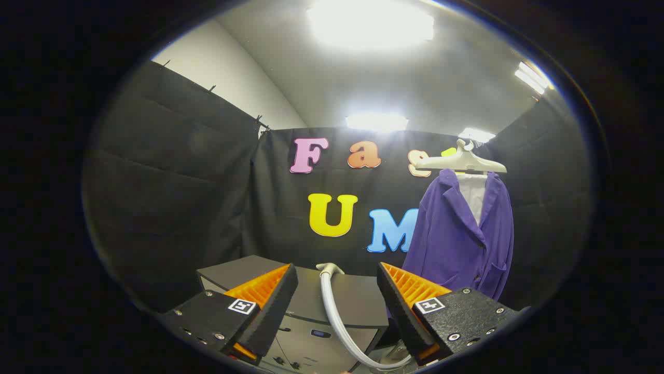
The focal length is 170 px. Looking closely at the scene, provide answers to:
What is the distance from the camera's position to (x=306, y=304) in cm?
31.0

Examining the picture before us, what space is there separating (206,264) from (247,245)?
32.0cm

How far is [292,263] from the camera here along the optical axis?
37.64 inches

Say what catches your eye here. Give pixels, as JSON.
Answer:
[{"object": "hanger", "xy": [461, 162]}, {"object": "steamer hose", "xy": [334, 317]}]

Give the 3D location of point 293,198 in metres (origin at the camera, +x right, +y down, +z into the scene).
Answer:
(-0.274, 0.032, 1.072)

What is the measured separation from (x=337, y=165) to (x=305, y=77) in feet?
6.09

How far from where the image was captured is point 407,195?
1.03m

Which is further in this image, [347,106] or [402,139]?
[347,106]

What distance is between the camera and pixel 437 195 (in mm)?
444

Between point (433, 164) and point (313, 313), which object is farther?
point (433, 164)

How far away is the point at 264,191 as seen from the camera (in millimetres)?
1039

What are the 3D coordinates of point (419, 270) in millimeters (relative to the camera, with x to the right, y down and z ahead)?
(241, 255, 405)

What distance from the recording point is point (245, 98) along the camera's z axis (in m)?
1.34

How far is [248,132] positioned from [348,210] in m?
0.99

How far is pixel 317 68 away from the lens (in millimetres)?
1665

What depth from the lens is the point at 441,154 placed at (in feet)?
3.61

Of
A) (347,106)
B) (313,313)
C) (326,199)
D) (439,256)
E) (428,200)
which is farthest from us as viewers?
(347,106)

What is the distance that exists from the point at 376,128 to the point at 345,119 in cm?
216.8
